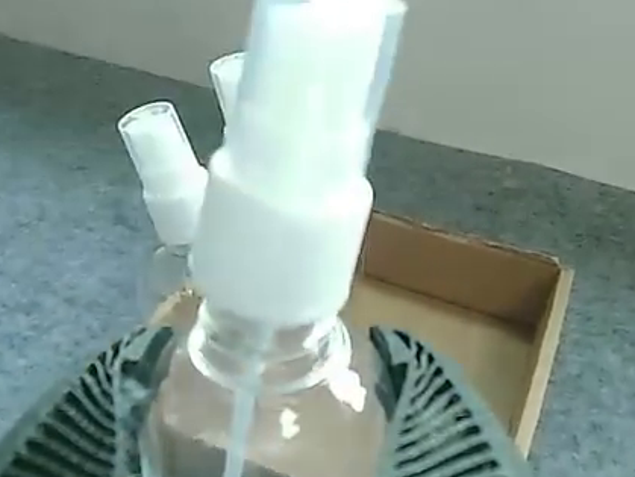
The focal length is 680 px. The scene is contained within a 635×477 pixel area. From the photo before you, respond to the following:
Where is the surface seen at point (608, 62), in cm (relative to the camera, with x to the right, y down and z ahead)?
(17.9, -10.8, 42.4)

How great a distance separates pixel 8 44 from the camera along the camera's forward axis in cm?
63.0

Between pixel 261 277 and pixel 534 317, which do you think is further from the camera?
pixel 534 317

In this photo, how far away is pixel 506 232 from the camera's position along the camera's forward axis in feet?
1.356

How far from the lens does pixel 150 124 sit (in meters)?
0.199

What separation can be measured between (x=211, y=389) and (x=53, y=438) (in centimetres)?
2.4

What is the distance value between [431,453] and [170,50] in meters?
0.532

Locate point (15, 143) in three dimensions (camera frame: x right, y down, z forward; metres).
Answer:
(-0.216, -0.068, 0.481)

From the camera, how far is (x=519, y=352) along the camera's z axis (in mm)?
332

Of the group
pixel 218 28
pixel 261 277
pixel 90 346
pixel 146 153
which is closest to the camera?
pixel 261 277

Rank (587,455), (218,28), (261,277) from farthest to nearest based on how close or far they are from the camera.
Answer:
(218,28), (587,455), (261,277)

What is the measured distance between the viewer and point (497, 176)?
467 mm

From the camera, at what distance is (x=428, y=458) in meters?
0.092

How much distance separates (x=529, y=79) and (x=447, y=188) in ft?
0.293

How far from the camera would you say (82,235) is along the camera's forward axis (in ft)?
1.298

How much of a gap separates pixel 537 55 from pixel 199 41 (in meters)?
0.266

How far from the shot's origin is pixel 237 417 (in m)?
0.103

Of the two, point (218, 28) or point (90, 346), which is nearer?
point (90, 346)

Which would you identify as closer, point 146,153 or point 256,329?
point 256,329

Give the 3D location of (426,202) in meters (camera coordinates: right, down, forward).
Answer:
(0.070, -0.023, 0.437)

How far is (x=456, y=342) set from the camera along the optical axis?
0.335 metres

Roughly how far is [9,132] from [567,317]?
39.7 centimetres

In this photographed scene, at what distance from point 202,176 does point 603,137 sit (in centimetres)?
32.5
